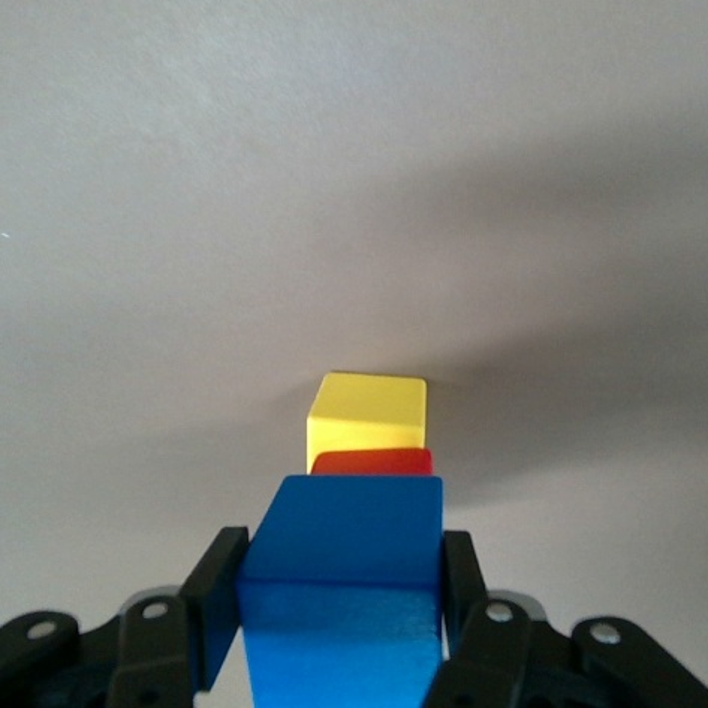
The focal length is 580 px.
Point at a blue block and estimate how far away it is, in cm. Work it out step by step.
Position in the image: (343, 590)
Opposite edges: (237, 591), (440, 591)
Apparent size = 440 - 237 = 203 px
True size ≈ 4.8 cm
Distance from the camera = focal length · true size / apparent size = 580 · 4.8 / 203 = 13.7 cm
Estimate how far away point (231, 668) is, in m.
0.370
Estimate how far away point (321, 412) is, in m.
0.245
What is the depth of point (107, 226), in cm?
26.5
